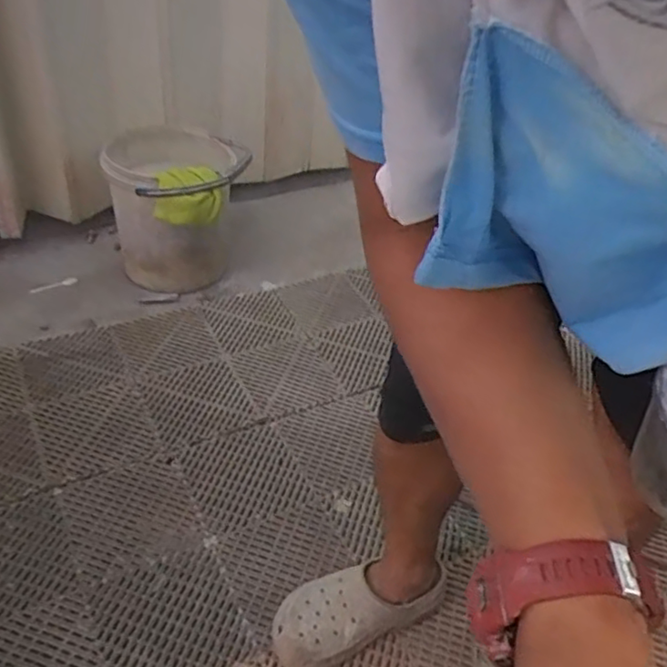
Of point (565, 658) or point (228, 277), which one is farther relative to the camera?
point (228, 277)

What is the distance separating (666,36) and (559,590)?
0.196m

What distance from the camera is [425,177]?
0.268m

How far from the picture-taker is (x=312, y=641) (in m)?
0.899

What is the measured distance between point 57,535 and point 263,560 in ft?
1.088

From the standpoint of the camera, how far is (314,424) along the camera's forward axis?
50.54 inches

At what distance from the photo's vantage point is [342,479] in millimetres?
1174

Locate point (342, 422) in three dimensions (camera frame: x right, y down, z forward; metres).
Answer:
(0.017, 0.180, 1.292)

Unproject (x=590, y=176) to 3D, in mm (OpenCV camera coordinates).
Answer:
(94, -58, 235)

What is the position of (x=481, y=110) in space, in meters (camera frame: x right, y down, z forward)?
(0.053, -0.080, 0.231)

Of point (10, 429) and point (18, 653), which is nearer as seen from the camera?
point (18, 653)

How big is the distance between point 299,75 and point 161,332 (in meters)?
0.844

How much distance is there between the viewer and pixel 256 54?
1615 mm

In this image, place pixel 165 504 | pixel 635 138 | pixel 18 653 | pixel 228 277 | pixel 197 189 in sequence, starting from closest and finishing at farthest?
pixel 635 138 < pixel 18 653 < pixel 165 504 < pixel 197 189 < pixel 228 277

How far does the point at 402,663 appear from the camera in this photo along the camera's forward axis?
3.073ft

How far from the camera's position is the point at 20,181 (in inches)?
58.66

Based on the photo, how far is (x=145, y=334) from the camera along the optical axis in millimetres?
1399

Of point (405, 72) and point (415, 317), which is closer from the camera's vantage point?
point (405, 72)

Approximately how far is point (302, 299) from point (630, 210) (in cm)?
136.4

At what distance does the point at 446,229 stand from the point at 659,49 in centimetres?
9.9

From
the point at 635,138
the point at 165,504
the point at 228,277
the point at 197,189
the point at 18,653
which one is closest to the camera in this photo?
the point at 635,138

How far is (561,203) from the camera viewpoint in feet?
0.813

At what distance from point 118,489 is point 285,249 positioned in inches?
34.44
